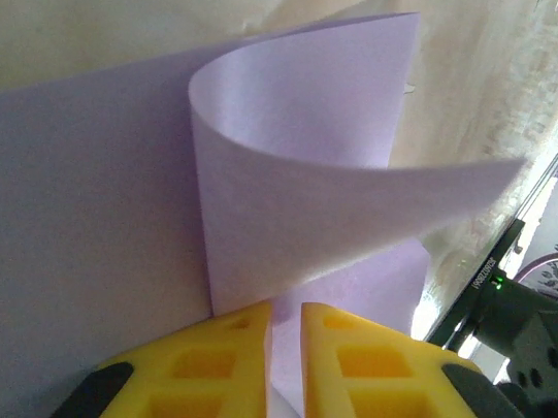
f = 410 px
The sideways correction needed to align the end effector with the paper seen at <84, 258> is 0.028 metres to the left.
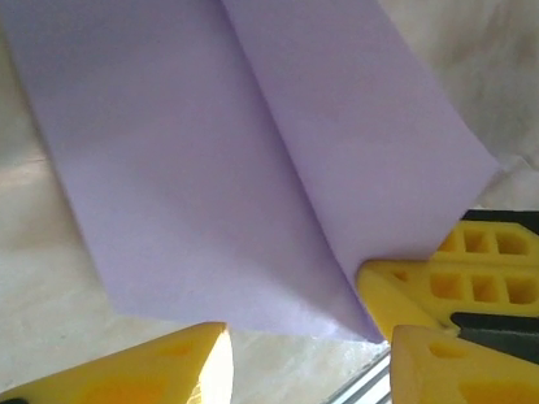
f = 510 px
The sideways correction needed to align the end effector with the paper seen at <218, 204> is 0.028 metres to the left.
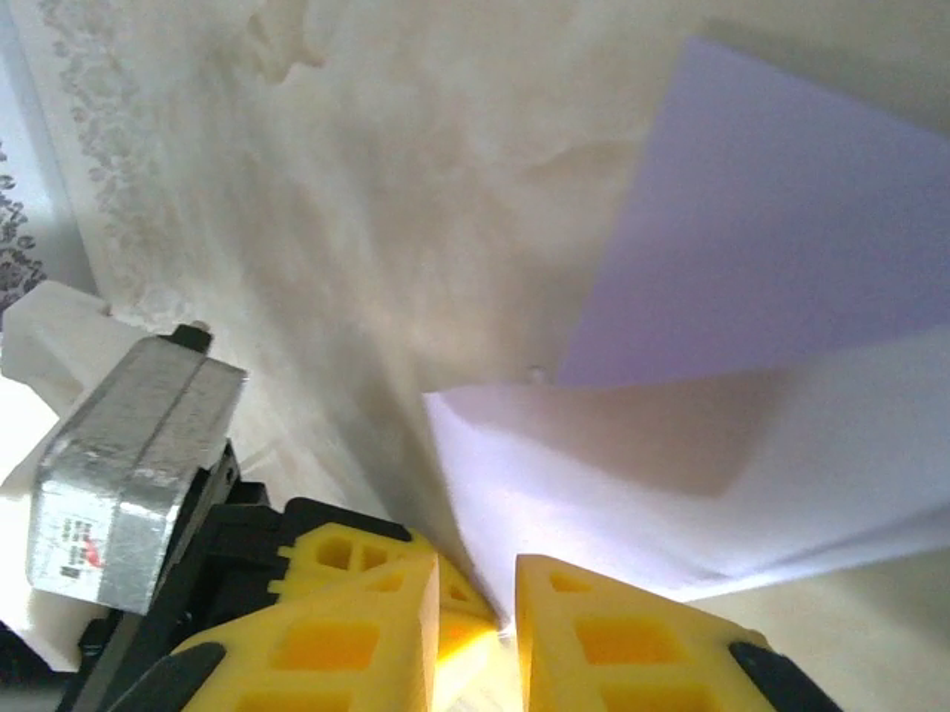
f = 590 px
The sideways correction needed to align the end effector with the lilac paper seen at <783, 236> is 0.042 metres to the right.
